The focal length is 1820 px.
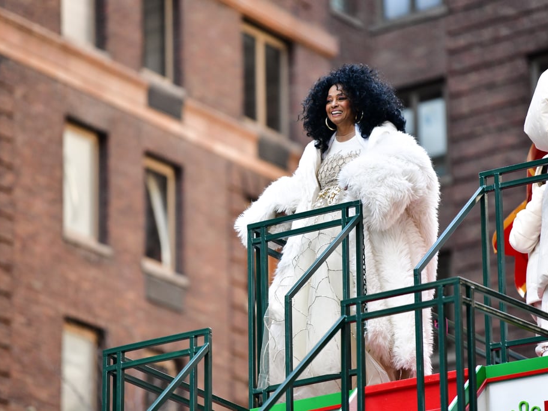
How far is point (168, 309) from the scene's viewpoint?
28.0 metres

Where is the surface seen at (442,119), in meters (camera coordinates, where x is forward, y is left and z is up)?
(32.03, -2.96, 1.52)

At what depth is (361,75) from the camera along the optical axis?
1136 cm

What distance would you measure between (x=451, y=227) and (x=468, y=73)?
2212cm

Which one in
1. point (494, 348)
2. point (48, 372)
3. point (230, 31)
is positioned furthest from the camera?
point (230, 31)

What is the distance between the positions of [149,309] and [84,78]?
3625 mm

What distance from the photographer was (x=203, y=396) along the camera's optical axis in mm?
10797

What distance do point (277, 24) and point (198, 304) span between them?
5489 millimetres

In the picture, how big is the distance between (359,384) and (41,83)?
58.2 ft

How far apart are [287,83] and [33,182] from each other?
690 centimetres

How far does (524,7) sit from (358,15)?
3616 mm

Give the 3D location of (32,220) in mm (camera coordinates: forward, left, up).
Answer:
(25857, 3426, -213)

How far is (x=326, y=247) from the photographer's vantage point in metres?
10.9

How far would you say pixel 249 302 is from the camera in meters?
11.1

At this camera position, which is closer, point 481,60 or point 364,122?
point 364,122

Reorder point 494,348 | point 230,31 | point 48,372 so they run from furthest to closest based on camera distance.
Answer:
point 230,31
point 48,372
point 494,348

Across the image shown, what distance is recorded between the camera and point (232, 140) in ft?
98.7

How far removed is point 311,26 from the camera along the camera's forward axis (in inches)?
1268

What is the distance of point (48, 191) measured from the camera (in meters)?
26.1

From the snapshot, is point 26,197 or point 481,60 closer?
point 26,197

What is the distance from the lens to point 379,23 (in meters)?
33.2

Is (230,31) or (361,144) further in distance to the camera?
(230,31)

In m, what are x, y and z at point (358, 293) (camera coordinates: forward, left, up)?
(10.41, -0.48, -0.50)
